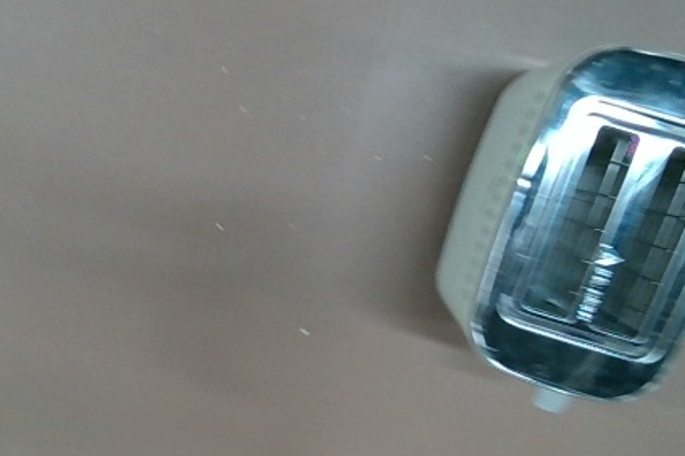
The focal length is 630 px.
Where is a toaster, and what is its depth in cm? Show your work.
Position in the image: (610, 187)
Endpoints: (532, 381), (664, 56)
Span in pixels = sqrt((664 - 532)^2 + (381 - 56)^2) = 351 px
Actual span ≈ 24.2 cm
Depth = focal length * actual span / span in pixels = 630 * 24.2 / 351 = 43.4 cm
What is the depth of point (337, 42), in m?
0.593
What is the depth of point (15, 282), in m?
0.675
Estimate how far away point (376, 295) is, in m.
0.641
